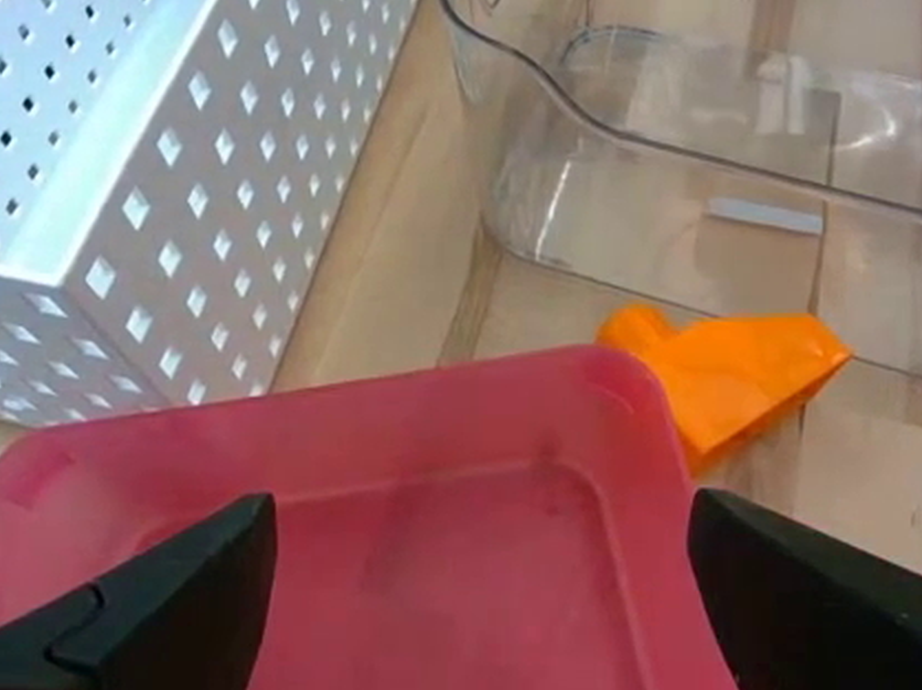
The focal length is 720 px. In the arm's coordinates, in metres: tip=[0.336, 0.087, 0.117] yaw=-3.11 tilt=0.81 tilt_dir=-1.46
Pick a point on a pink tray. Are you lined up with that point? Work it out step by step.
Pink tray: pixel (488, 653)
Going straight down, the gripper lands at: (492, 639)
Offset right in the picture ≈ -0.001 m
Offset up in the picture ≈ -0.004 m
Picture right, in the arm's axes = (cos(yaw), sin(yaw)) = (cos(-3.11), sin(-3.11)) = (-1.000, -0.032)
Picture up, in the arm's axes = (-sin(yaw), cos(yaw)) = (0.032, -1.000)
Move = offset right × picture right + offset up × picture up = -0.001 × (-1.000, -0.032) + (-0.004) × (0.032, -1.000) = (0.001, 0.004) m
New position = tip + move = (0.336, 0.087) + (0.001, 0.004) = (0.337, 0.091) m
Distance to move = √(0.001² + 0.004²) = 0.004 m
Lined up (within 0.02 m)? 0.004 < 0.02, so yes
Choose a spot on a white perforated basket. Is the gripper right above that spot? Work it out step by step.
White perforated basket: pixel (31, 170)
Going straight down, the gripper lands at: (492, 639)
Offset right in the picture ≈ -0.193 m
Offset up in the picture ≈ 0.199 m
Picture right, in the arm's axes = (cos(yaw), sin(yaw)) = (cos(-3.11), sin(-3.11)) = (-1.000, -0.032)
Picture up, in the arm's axes = (-sin(yaw), cos(yaw)) = (0.032, -1.000)
Move = offset right × picture right + offset up × picture up = -0.193 × (-1.000, -0.032) + 0.199 × (0.032, -1.000) = (0.199, -0.193) m
New position = tip + move = (0.336, 0.087) + (0.199, -0.193) = (0.535, -0.106) m
Distance to move = √(0.199² + (-0.193)²) = 0.277 m
Lined up (within 0.02 m)? 0.277 ≥ 0.02, so no
